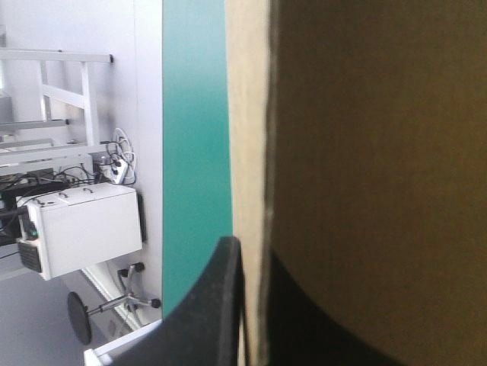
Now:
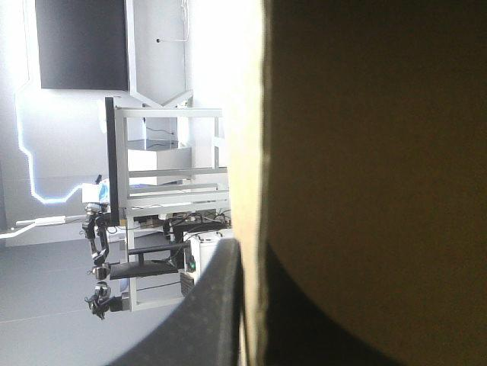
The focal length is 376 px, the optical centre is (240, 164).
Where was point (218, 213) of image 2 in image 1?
[56, 172]
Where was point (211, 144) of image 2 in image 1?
[39, 93]
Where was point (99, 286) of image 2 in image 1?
out of view
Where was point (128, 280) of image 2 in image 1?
out of view
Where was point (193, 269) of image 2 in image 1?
[35, 237]
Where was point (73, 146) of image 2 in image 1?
out of view
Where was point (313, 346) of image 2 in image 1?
on the gripper
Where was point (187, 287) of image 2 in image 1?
[30, 256]
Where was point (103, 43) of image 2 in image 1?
out of view
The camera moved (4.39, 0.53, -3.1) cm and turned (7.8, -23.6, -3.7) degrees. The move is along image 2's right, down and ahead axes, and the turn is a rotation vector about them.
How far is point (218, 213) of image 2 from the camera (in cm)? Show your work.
In image 1: (56, 172)
Lens distortion: small
Corrected for the turn = (56, 172) rotated by (-7.8, 23.6, 3.7) degrees = (221, 215)
Shift in x = 221 - 218 = 3 px, too small to triangulate
Estimated depth ≈ 281.4 cm
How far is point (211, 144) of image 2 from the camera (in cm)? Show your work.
In image 1: (39, 93)
Lens distortion: small
Corrected for the turn = (39, 93) rotated by (-7.8, 23.6, 3.7) degrees = (215, 144)
Shift in x = 215 - 211 = 4 px, too small to triangulate
Estimated depth ≈ 347.0 cm
